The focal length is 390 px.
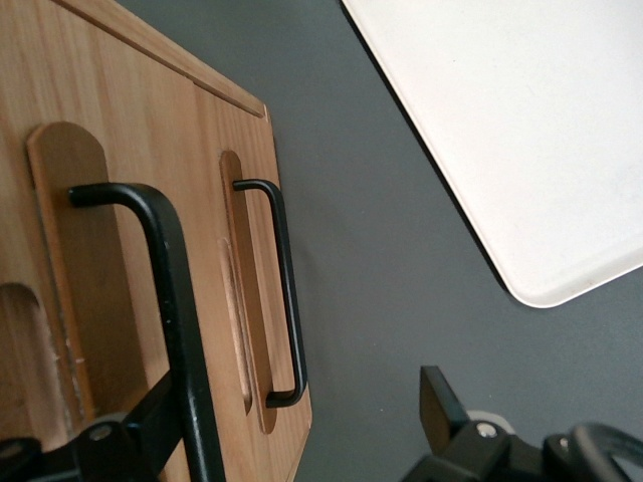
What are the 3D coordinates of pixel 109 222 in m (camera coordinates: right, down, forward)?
(-0.081, -0.007, 0.143)

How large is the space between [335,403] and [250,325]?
0.210 m

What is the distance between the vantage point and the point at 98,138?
14.7 cm

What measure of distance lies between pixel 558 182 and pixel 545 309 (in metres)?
0.124

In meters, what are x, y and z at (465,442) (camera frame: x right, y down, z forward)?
(0.033, 0.048, 0.092)

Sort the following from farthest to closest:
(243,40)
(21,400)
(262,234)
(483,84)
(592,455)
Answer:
1. (243,40)
2. (483,84)
3. (262,234)
4. (21,400)
5. (592,455)

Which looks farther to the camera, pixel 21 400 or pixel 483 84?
pixel 483 84

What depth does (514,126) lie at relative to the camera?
35.4 cm

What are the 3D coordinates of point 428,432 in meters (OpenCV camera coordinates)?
(0.033, 0.062, 0.124)

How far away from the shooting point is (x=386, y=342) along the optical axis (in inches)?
16.08

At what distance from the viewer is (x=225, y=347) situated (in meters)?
0.234

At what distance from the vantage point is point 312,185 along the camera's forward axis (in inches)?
15.53

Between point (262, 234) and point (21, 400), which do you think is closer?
point (21, 400)

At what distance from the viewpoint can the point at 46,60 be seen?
0.128 metres

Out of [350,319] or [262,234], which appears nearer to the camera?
[262,234]

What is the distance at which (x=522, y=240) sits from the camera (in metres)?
0.368

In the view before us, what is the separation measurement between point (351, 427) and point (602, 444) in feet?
1.225

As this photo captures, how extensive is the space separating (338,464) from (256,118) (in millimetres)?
384

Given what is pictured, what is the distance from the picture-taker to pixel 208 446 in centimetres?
12.8

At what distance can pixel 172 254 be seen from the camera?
0.126 meters

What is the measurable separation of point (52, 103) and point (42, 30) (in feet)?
0.081

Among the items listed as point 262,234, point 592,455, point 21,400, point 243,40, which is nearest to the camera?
point 592,455

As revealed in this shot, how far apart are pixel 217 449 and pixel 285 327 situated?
213 millimetres
